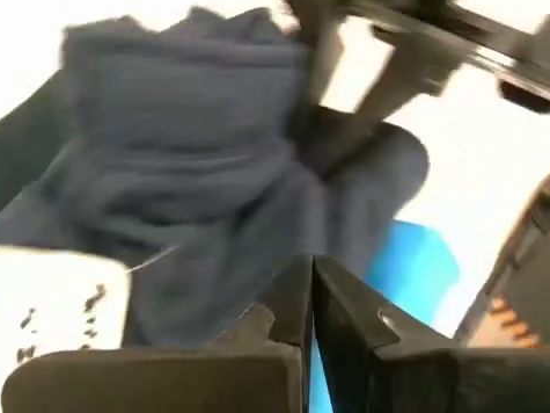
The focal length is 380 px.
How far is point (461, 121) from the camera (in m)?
0.360
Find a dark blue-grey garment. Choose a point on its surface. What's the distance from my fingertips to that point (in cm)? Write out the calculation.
Where the fingertips would meet: at (310, 273), depth ≈ 11.0 cm
Dark blue-grey garment: at (175, 175), depth ≈ 18.0 cm
Ahead = object depth − fingertip depth = 18.0 − 11.0 = 7.0 cm
Right of the fingertips ≈ -5.8 cm
Down from the fingertips ≈ -3.4 cm
Distance = √(ahead² + right² + down²) = √(7.0² + (-5.8)² + (-3.4)²) = 9.7 cm
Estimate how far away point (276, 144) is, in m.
0.187
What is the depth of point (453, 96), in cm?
36.2
